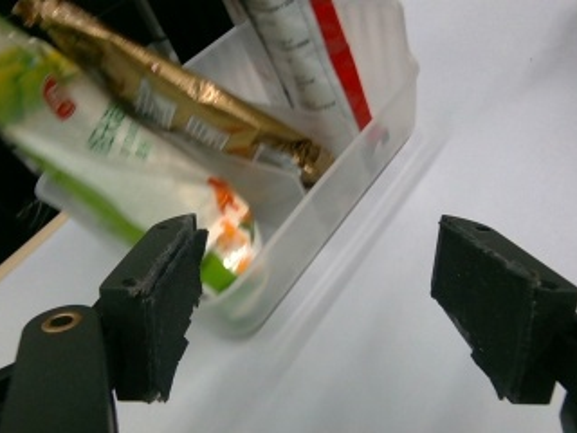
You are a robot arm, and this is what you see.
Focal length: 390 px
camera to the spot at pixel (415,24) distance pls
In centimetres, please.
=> around 42 cm
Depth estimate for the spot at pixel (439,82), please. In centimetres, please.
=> around 34 cm
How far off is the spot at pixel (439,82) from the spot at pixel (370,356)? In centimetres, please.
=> around 25 cm
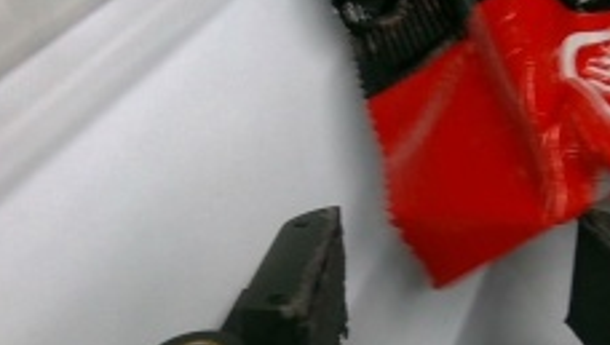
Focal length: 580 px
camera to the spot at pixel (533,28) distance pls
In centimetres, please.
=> around 10 cm
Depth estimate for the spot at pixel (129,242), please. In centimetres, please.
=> around 13 cm
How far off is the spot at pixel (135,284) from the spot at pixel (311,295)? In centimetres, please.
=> around 6 cm
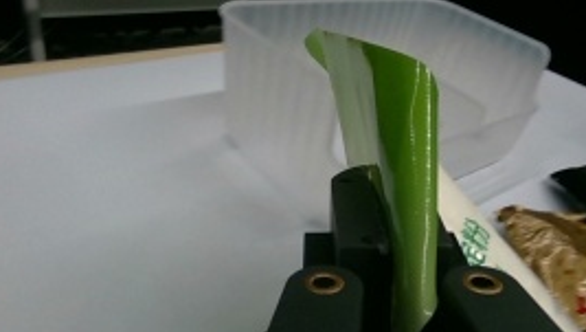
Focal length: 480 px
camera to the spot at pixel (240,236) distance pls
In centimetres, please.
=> around 27 cm
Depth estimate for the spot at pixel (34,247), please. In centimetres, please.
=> around 24 cm
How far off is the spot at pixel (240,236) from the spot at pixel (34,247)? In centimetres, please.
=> around 10 cm
